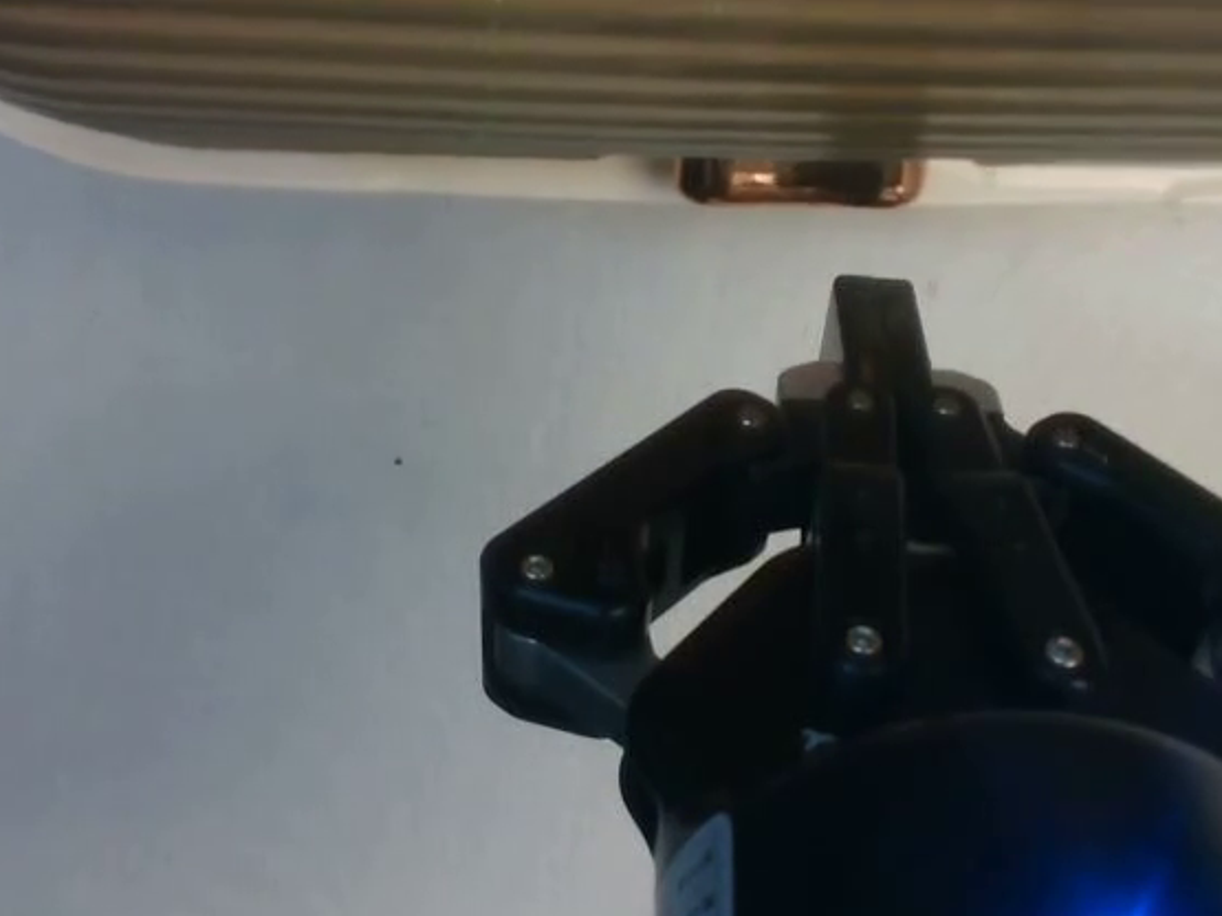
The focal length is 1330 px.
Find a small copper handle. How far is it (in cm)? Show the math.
Position in the image: (800, 183)
Edges: (679, 183), (921, 183)
Span in the image = 921 − 679 = 242 px
Real span ≈ 6.9 cm
Distance from the camera = focal length × real span / span in the image = 1330 × 6.9 / 242 = 37.9 cm
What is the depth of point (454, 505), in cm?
44.3
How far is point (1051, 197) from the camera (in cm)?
40.4
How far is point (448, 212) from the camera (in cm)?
39.6
